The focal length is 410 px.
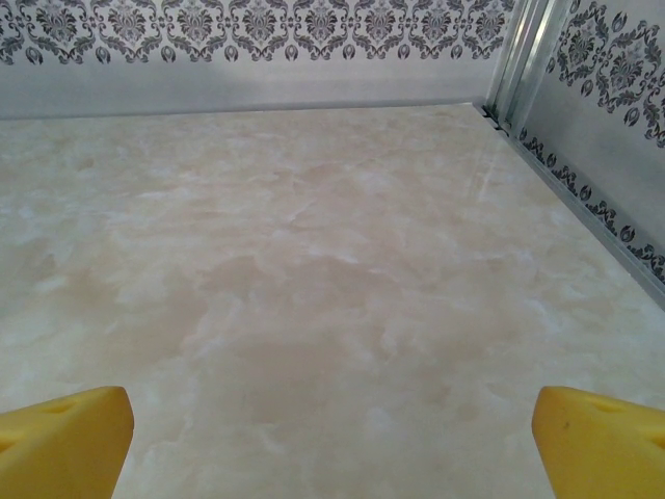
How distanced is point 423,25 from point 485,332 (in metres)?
0.339

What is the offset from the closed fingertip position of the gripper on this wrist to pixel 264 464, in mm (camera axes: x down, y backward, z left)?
(53, -78, 29)

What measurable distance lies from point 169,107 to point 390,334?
1.136 ft

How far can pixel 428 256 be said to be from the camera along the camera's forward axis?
268mm

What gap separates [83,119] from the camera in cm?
37.8

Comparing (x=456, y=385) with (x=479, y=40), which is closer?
(x=456, y=385)

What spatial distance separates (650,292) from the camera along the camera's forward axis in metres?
0.257

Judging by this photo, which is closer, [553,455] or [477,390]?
[553,455]

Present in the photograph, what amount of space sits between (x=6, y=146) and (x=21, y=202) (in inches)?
3.55

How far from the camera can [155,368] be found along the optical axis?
20.1 cm

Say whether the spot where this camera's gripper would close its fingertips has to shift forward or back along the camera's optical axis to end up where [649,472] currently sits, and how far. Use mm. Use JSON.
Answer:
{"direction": "back", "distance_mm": 31}

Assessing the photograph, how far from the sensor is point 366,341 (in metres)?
0.218

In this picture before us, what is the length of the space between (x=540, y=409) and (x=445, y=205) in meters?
0.231

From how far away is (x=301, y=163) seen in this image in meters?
0.342

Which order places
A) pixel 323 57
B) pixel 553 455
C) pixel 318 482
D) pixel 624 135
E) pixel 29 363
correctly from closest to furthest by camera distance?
1. pixel 553 455
2. pixel 318 482
3. pixel 29 363
4. pixel 624 135
5. pixel 323 57

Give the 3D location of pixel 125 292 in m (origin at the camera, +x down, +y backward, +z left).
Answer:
(0.022, -0.233, 0.119)

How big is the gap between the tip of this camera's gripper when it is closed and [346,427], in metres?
0.101

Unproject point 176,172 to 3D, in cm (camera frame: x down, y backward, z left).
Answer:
(-6.5, -32.3, 12.4)

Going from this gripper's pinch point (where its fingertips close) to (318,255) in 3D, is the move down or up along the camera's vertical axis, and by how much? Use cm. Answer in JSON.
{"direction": "up", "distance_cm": 3.5}

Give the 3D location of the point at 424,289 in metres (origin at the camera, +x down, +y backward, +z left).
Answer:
(0.021, -0.247, -0.055)

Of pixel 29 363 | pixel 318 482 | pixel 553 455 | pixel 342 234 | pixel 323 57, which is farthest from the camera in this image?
pixel 323 57

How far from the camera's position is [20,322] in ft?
0.707

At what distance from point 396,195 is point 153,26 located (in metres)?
0.278

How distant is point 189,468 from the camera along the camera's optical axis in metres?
0.168

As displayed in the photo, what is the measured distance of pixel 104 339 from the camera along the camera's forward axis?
0.692 feet

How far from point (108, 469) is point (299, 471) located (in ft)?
0.335

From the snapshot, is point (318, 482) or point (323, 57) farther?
point (323, 57)
